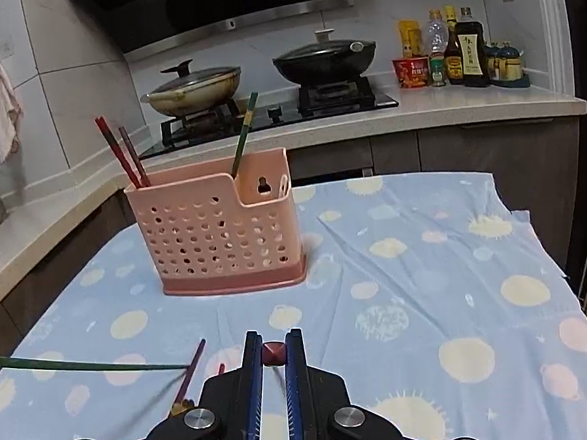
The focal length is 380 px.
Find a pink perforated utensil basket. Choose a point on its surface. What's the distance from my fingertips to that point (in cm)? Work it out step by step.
Where the fingertips would meet: pixel (278, 355), depth ≈ 12.9 cm
Pink perforated utensil basket: pixel (216, 232), depth ≈ 41.4 cm
Forward = object depth - fingertip depth = 41.4 - 12.9 = 28.5 cm
Right of the fingertips ≈ -6.5 cm
Down from the fingertips ≈ -5.6 cm
Distance = sqrt(forward^2 + right^2 + down^2) = sqrt(28.5^2 + (-6.5)^2 + (-5.6)^2) = 29.8 cm
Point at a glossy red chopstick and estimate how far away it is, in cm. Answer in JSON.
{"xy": [120, 157], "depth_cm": 37.1}
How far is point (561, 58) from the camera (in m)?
0.742
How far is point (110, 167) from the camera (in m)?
1.080
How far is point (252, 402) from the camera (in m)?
0.085
